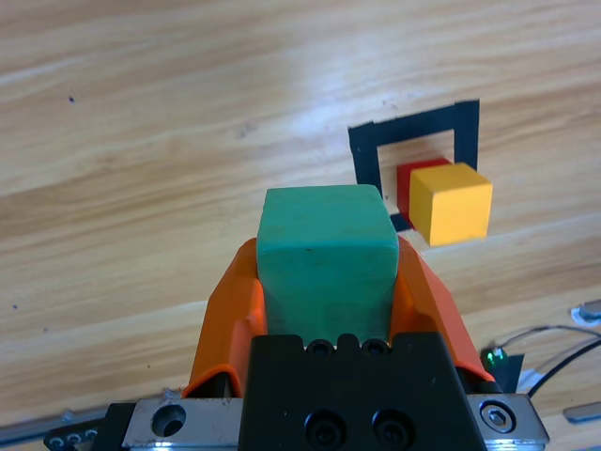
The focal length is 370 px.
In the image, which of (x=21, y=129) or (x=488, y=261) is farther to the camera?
(x=488, y=261)

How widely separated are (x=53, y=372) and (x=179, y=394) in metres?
0.131

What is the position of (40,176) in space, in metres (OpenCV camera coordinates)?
(-0.199, -0.040, 0.281)

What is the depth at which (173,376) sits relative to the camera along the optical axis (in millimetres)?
396

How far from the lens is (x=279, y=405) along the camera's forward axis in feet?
0.211

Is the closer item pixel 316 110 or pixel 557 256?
pixel 316 110

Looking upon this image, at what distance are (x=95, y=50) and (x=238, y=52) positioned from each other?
9.5cm

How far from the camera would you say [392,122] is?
0.283 meters

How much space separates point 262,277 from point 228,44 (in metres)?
0.199

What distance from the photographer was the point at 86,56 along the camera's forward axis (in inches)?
9.64

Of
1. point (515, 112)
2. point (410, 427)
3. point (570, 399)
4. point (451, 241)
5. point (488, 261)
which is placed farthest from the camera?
point (570, 399)

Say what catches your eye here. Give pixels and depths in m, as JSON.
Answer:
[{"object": "green cube", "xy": [326, 255], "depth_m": 0.106}, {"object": "yellow cube", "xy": [453, 201], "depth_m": 0.229}]

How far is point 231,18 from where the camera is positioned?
0.241m

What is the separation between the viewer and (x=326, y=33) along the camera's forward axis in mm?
250

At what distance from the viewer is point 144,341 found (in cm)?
36.9

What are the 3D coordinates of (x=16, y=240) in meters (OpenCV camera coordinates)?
(-0.236, 0.010, 0.304)

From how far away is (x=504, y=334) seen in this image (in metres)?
0.409

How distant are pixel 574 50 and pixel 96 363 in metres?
0.504
